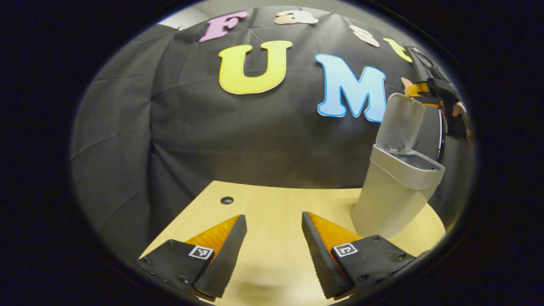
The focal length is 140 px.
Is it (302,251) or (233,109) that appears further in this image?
(233,109)

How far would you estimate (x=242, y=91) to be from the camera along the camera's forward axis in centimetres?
50.5

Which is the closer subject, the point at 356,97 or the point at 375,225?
the point at 375,225

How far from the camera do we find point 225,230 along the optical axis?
10.3 cm

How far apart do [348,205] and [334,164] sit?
8.41 inches

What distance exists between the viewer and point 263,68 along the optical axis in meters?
0.470

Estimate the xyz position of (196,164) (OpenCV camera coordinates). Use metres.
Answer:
(-0.397, 0.049, 0.637)

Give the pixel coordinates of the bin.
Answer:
(393,194)

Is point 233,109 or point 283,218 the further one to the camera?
point 233,109

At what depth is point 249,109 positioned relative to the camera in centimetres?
52.9

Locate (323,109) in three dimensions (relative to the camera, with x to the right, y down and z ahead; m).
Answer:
(0.207, -0.212, 0.489)

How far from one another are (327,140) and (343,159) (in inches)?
4.77

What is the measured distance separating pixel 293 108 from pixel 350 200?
1.701 feet

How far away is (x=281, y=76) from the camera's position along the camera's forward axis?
1.553 ft

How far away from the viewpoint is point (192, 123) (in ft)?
1.873

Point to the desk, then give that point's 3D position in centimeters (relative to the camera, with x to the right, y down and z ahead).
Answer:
(263, 204), at (-3.3, 21.6, 51.0)

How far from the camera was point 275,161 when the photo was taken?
585 mm

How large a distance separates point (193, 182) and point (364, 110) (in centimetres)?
96.6

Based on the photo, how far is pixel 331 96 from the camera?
1.536 feet
